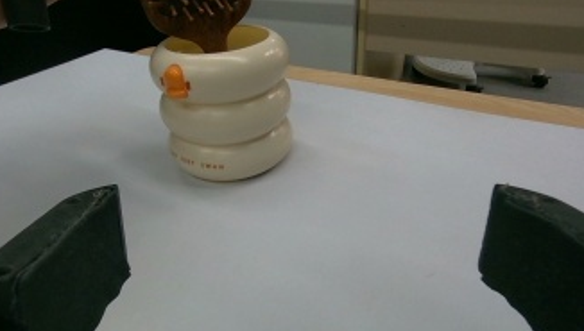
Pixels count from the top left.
<question>Where along the depth axis is the cup located at column 224, row 113, counting from the camera, in millimeters? Answer in a sentence.</question>
<answer>That's 267 mm.</answer>
<question>Where along the depth axis is pixel column 197, row 144, counting from the camera, in millimeters? Answer in a sentence.</question>
<answer>That's 282 mm.</answer>
<question>Where along the depth axis is pixel column 445, row 154, counting from the camera, in millimeters? Answer in a sentence.</question>
<answer>That's 321 mm.</answer>
<question>Where along the depth axis is pixel column 72, row 328, counting from the camera, in millimeters? Answer in a sentence.</question>
<answer>That's 65 mm.</answer>
<question>Where along the depth axis is pixel column 240, row 142, counting from the camera, in millimeters? Answer in a sentence.</question>
<answer>That's 281 mm.</answer>
<question>Where along the depth axis is pixel column 85, row 102, counting from the camera, in millimeters? Answer in a sentence.</question>
<answer>That's 452 mm.</answer>
<question>Has pixel column 246, row 228 got more than 400 mm of space between it and the camera? Yes or no?</question>
<answer>No</answer>
<question>What's the depth to pixel column 68, row 129, in millimeters? Tell me briefly.</question>
<answer>Around 392 mm.</answer>
